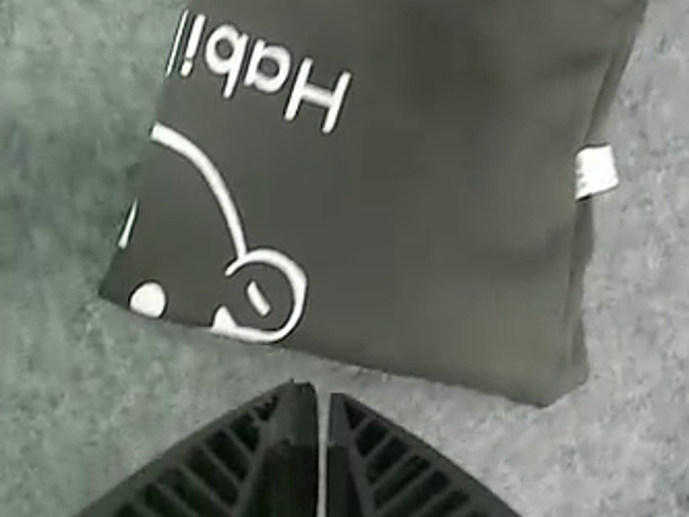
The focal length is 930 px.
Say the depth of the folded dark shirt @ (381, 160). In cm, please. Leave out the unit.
30.1

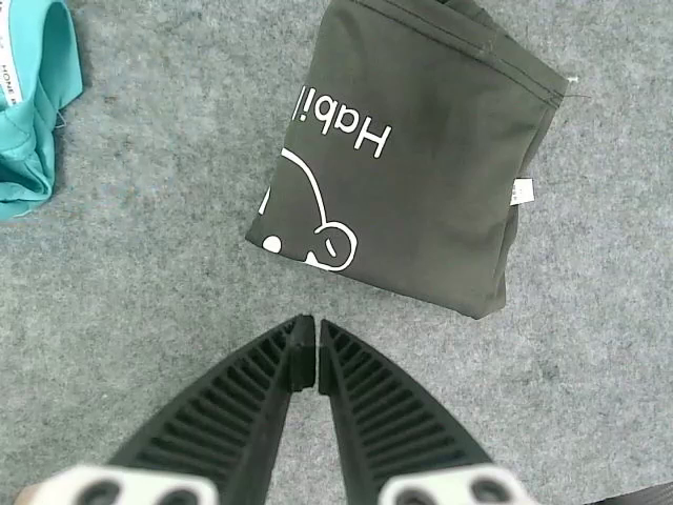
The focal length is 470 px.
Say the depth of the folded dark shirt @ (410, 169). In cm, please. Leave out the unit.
27.8

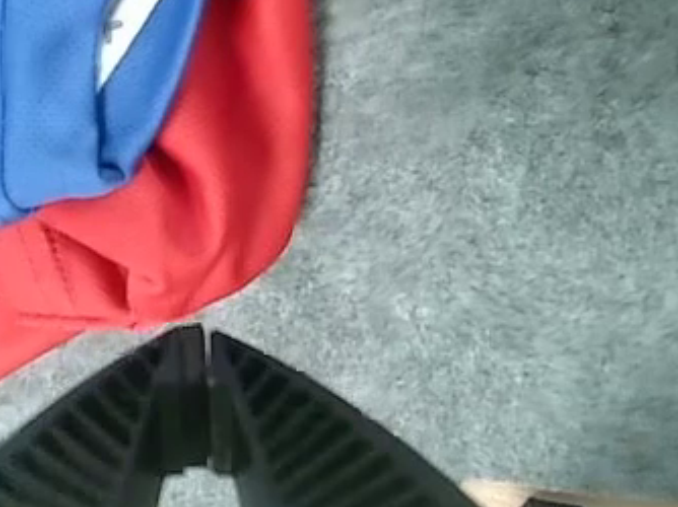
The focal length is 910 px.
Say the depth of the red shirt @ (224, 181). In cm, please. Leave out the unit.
18.8

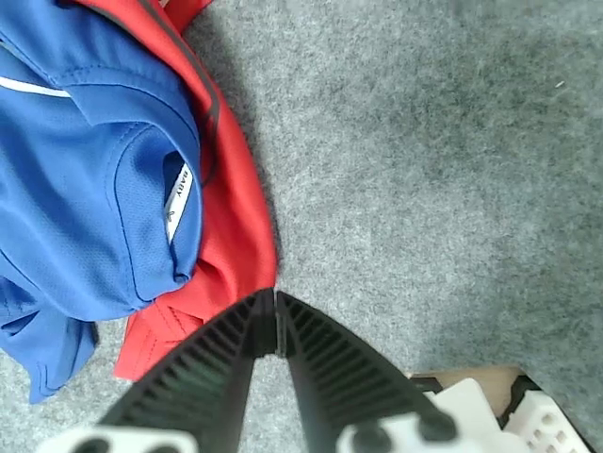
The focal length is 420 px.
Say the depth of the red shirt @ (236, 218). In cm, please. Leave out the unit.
21.4

